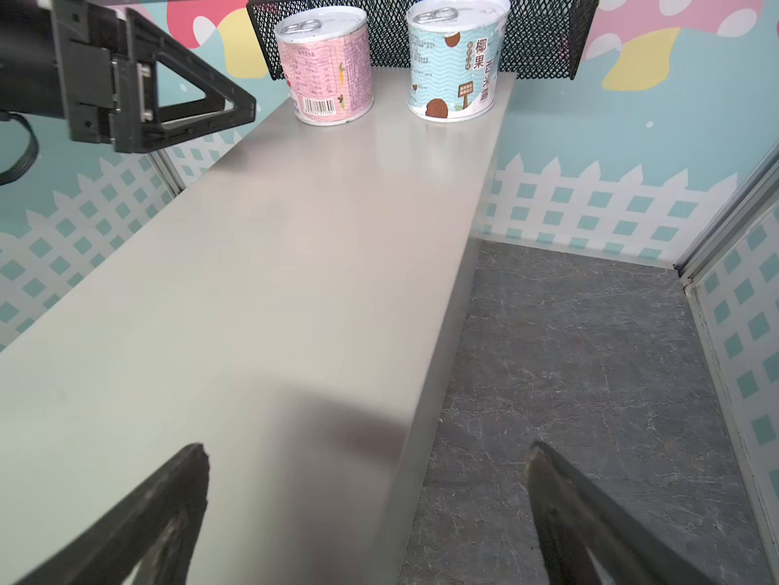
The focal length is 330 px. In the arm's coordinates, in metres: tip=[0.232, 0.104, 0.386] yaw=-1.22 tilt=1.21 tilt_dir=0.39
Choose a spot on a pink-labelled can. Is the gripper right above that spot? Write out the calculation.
Pink-labelled can: pixel (324, 35)
Going straight down, the gripper lands at: (371, 491)
Offset right in the image: about -0.025 m
Offset up in the image: about 0.269 m
Image right, in the arm's axes = (cos(yaw), sin(yaw)) = (cos(-1.22), sin(-1.22)) = (0.344, -0.939)
Image up, in the arm's axes = (-sin(yaw), cos(yaw)) = (0.939, 0.344)
Move = offset right * image right + offset up * image up = -0.025 * (0.344, -0.939) + 0.269 * (0.939, 0.344) = (0.244, 0.116) m
Goal = tip + move = (0.232, 0.104) + (0.244, 0.116) = (0.476, 0.220) m
Distance to move = sqrt(0.244^2 + 0.116^2) = 0.270 m
Lined up (within 0.02 m)? 0.270 >= 0.02, so no
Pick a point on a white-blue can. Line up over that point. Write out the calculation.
White-blue can: pixel (457, 29)
Going straight down, the gripper lands at: (371, 491)
Offset right in the image: about 0.070 m
Offset up in the image: about 0.240 m
Image right, in the arm's axes = (cos(yaw), sin(yaw)) = (cos(-1.22), sin(-1.22)) = (0.344, -0.939)
Image up, in the arm's axes = (-sin(yaw), cos(yaw)) = (0.939, 0.344)
Move = offset right * image right + offset up * image up = 0.070 * (0.344, -0.939) + 0.240 * (0.939, 0.344) = (0.249, 0.017) m
Goal = tip + move = (0.232, 0.104) + (0.249, 0.017) = (0.481, 0.121) m
Distance to move = sqrt(0.249^2 + 0.017^2) = 0.250 m
Lined up before the move (within 0.02 m)? 0.250 >= 0.02, so no
